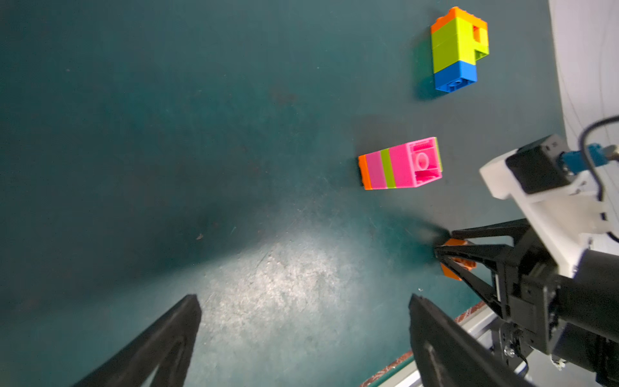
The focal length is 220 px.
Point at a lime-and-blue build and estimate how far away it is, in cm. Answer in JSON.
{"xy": [458, 30], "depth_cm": 23.9}
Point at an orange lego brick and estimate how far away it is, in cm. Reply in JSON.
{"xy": [362, 157], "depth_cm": 20.2}
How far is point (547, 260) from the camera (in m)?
0.17
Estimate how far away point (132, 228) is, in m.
0.13
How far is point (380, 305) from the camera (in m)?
0.21
